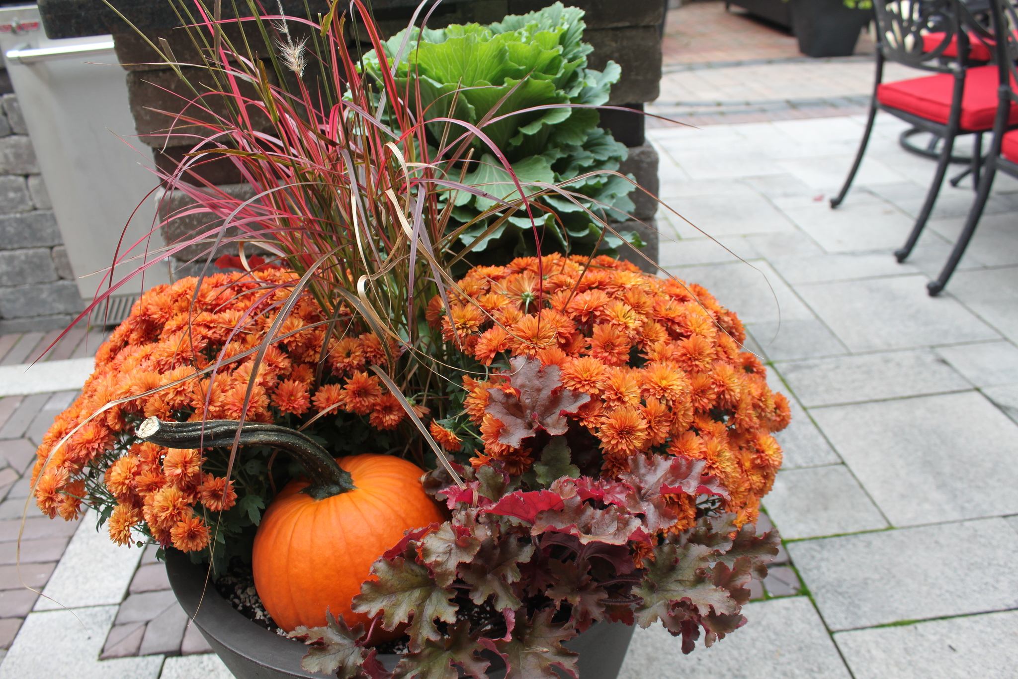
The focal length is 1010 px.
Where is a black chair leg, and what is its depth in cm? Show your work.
Position in the image: (965, 232)
Endpoints: (934, 296), (995, 166)
Apparent size = √((995 − 934)² + (296 − 166)²) = 144 px
Real size ≈ 40.9 cm
Distance = focal length × real size ÷ apparent size = 1010 × 40.9 ÷ 144 = 286.9 cm
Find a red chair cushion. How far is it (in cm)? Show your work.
Position in the image: (953, 46)
Endpoints: (922, 40), (991, 55)
Apparent size = √((991 − 922)² + (55 − 40)²) = 71 px
Real size ≈ 25.8 cm
Distance = focal length × real size ÷ apparent size = 1010 × 25.8 ÷ 71 = 367.0 cm
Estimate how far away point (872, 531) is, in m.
2.07
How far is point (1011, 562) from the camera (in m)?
1.98
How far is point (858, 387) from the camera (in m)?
2.50
